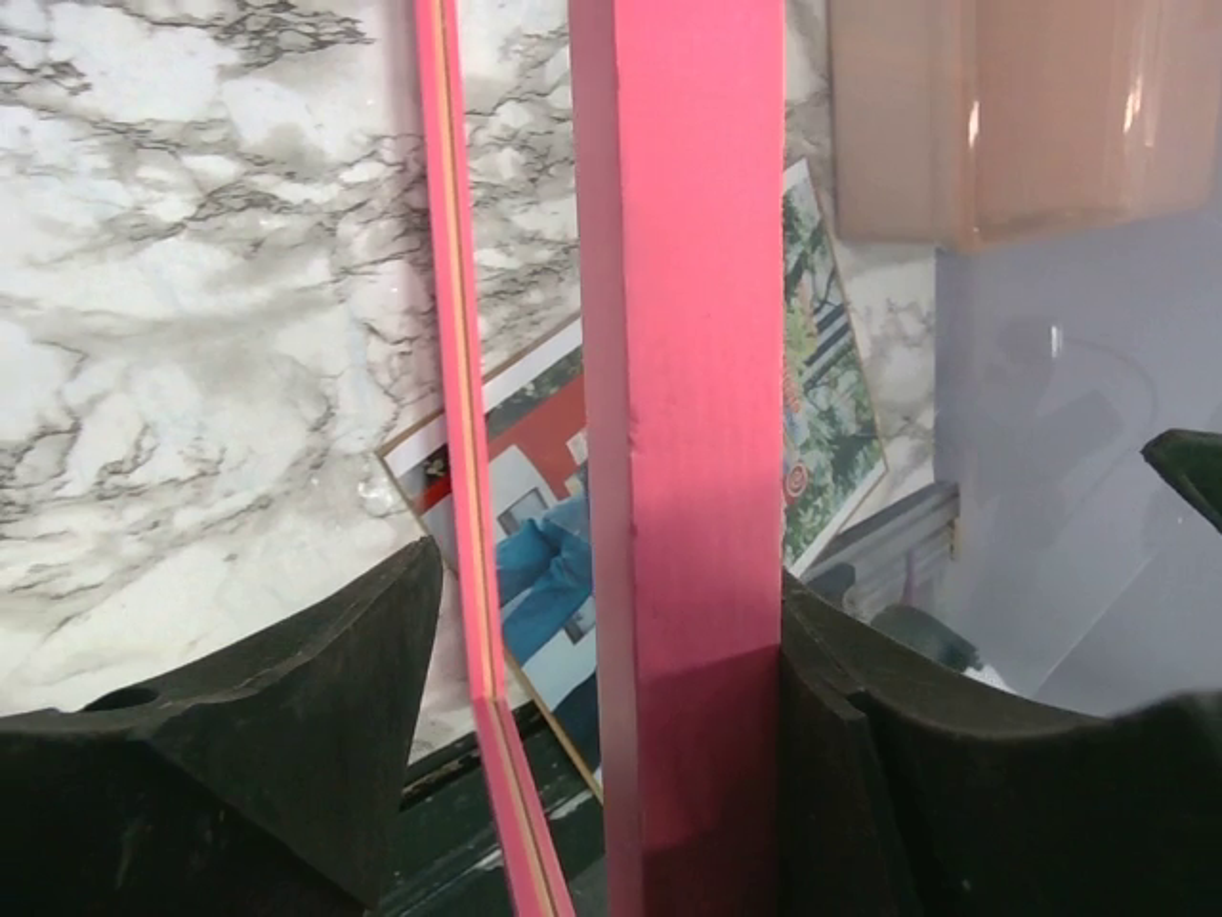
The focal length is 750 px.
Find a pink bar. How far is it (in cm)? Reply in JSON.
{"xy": [680, 77], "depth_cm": 8.4}
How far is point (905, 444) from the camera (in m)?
0.745
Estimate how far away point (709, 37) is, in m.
0.084
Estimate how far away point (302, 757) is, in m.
0.079
